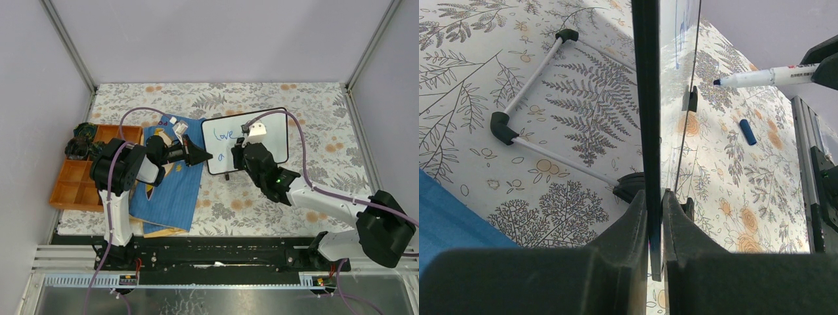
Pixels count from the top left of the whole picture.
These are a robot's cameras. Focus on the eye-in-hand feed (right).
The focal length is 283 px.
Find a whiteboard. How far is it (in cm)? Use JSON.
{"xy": [645, 99], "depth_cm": 7.9}
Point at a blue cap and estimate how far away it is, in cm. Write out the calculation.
Position in the image: (748, 131)
Opposite edges: (741, 119), (753, 144)
Size in pixels = sqrt((753 - 741)^2 + (144 - 119)^2) = 28 px
Actual size ≈ 4.4 cm
Distance = focal length * actual size / size in pixels = 283 * 4.4 / 28 = 44.5 cm
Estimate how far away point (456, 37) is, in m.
0.22
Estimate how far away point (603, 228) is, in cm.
20.7
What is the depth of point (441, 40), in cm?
21.0
